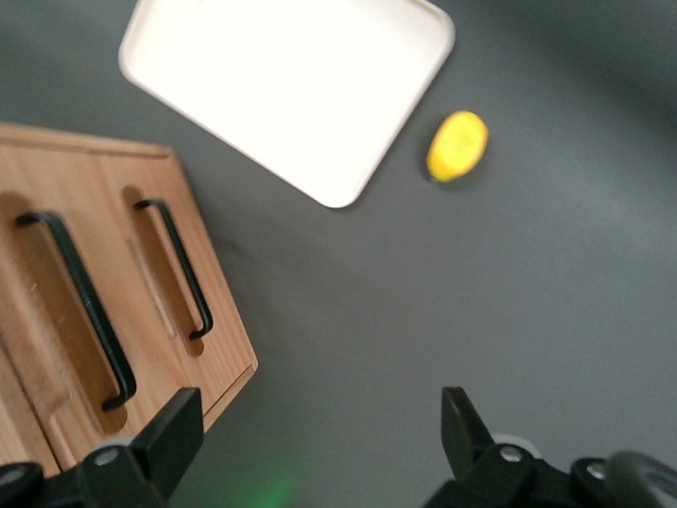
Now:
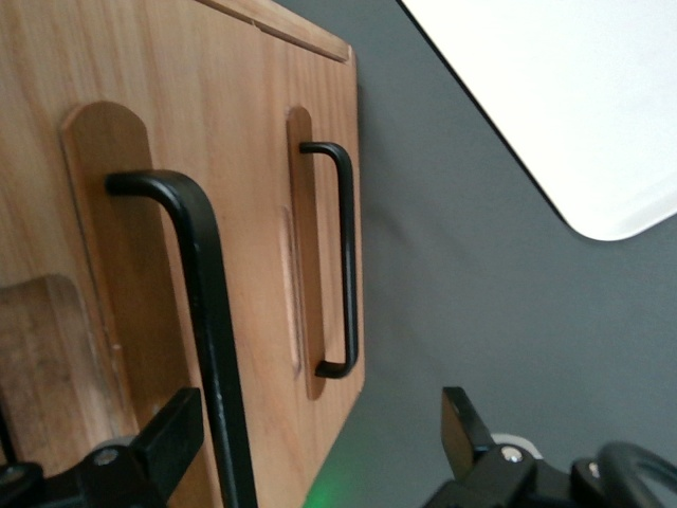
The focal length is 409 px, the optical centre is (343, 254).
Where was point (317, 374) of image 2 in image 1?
[190, 338]
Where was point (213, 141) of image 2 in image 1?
[71, 205]
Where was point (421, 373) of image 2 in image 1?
[290, 339]
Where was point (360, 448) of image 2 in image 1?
[275, 419]
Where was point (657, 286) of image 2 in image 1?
[385, 223]
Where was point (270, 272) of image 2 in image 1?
[129, 271]
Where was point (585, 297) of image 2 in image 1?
[355, 245]
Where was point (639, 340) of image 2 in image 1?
[394, 259]
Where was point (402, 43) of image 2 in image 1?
[198, 137]
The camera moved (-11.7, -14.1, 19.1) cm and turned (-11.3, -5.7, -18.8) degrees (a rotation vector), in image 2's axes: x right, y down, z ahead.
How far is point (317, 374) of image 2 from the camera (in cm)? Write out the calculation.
Match in image 1: (190, 338)
Lens distortion: small
With the camera's turn undone = (190, 338) rotated by (11.3, 5.7, 18.8) degrees = (230, 211)
Disparity in y = 211 - 374 = -163 px
Pixels from centre = 211 - 254 = -43 px
Depth = (focal length × move down - pixels from centre × move ahead) / disparity = (409 × (-14.1) - (-43) × 19.1) / (-163) = (-5766.9 - (-821.3)) / (-163) = -4945.6 / (-163) = 30.3 cm
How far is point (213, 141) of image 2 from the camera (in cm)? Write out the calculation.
Match in image 1: (71, 205)
Lens distortion: small
With the camera's turn undone = (71, 205) rotated by (11.3, 5.7, 18.8) degrees = (154, 46)
Disparity in y = 46 - 141 = -95 px
Pixels from centre = 46 - 254 = -208 px
Depth = (focal length × move down - pixels from centre × move ahead) / disparity = (409 × (-14.1) - (-208) × 19.1) / (-95) = (-5766.9 - (-3972.8)) / (-95) = -1794.1 / (-95) = 18.9 cm
